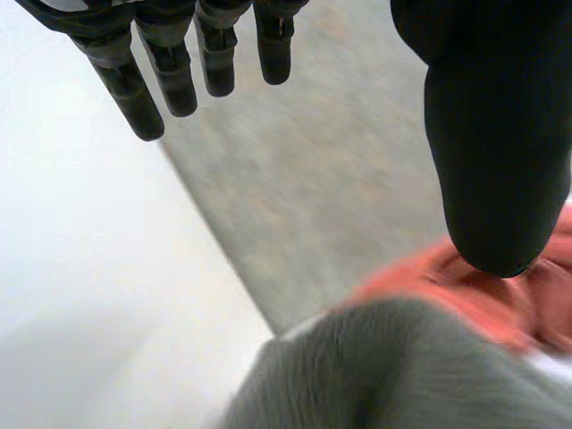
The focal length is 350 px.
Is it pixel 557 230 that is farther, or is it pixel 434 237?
pixel 434 237

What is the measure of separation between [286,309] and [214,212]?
0.693 feet

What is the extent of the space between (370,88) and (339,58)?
65 millimetres

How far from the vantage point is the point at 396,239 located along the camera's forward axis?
57.9 cm

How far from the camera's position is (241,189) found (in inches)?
22.69

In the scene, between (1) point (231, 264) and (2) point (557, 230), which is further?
(1) point (231, 264)

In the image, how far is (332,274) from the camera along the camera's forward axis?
1.965 ft

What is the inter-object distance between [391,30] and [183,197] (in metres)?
0.40

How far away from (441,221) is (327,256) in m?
0.19

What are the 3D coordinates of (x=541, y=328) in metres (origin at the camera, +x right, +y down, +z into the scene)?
(0.216, 0.094, 0.295)

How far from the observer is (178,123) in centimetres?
55.9

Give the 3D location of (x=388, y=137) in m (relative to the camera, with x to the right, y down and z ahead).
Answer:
(0.158, -0.125, 0.544)

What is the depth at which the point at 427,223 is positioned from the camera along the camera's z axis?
1.869 ft

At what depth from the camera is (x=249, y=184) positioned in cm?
57.4

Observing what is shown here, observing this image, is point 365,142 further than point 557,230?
Yes

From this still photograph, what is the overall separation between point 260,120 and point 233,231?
18.9 cm

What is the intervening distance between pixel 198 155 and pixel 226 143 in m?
0.05

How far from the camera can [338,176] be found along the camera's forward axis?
56.2 cm

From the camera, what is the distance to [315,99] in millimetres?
539

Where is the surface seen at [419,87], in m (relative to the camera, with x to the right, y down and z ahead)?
(0.200, -0.197, 0.526)

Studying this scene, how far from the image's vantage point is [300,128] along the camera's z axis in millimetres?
550
